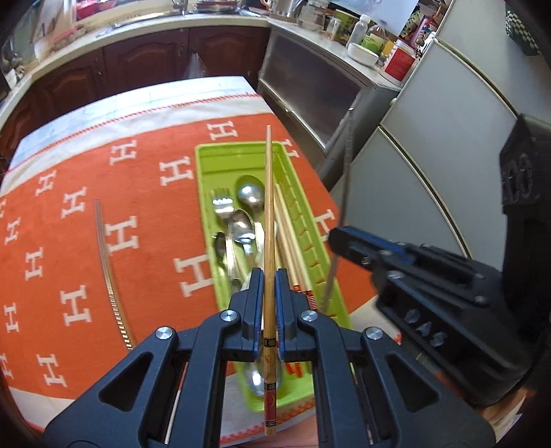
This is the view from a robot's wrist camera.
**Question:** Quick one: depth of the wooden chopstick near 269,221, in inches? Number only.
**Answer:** 5.6

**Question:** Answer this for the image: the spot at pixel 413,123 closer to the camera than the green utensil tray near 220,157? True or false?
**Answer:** False.

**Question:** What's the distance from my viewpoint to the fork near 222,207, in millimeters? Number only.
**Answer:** 247

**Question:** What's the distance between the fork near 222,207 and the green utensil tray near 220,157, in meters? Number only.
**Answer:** 0.075

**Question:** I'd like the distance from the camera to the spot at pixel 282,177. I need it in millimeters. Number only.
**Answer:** 290

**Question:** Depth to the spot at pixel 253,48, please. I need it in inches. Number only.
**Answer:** 31.2

